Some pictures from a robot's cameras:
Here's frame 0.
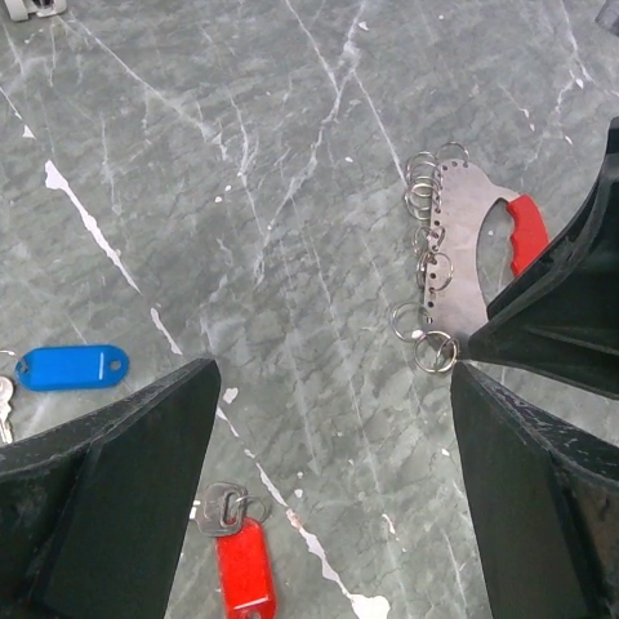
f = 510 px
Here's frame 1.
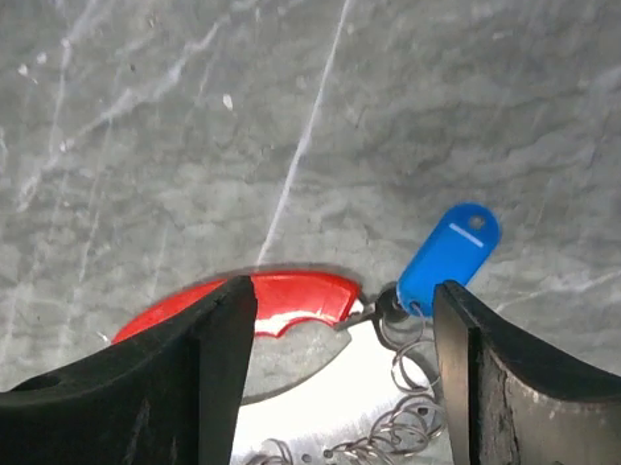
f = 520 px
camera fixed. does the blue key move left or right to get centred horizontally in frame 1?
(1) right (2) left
(2)
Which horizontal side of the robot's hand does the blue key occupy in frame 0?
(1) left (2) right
(1)
